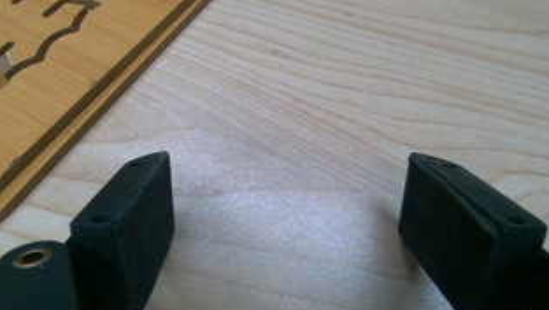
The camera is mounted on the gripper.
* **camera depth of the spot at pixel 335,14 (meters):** 0.149
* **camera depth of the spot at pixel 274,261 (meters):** 0.100
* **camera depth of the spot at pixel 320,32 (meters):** 0.144
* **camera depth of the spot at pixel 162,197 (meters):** 0.084
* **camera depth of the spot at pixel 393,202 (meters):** 0.111
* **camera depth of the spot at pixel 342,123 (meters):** 0.124
